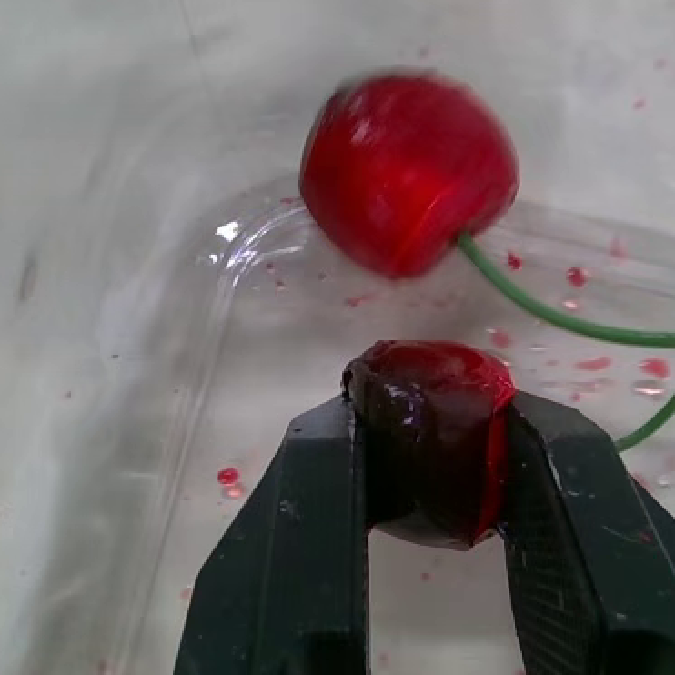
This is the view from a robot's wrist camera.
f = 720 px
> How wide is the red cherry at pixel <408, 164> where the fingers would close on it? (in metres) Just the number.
0.034
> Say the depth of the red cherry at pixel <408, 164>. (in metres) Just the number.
0.108
